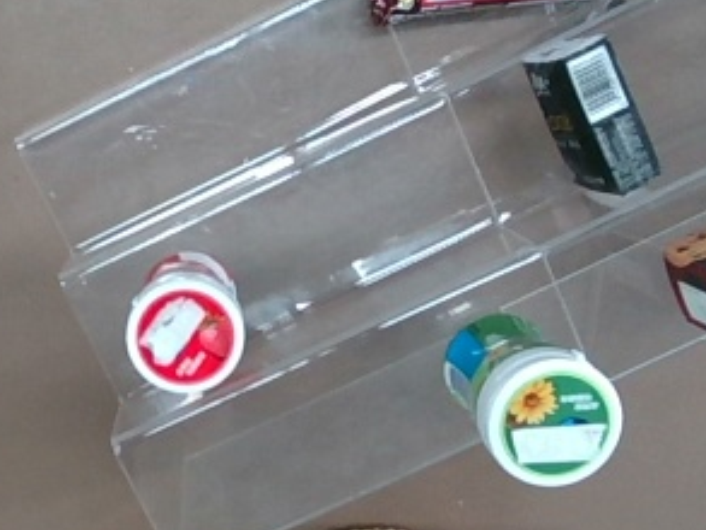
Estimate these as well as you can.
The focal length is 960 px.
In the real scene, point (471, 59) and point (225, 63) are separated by 14 centimetres, point to point.
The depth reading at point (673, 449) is 64 centimetres.
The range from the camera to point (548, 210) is 59 centimetres.
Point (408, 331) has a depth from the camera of 59 centimetres.
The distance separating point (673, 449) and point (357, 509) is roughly 20 centimetres.
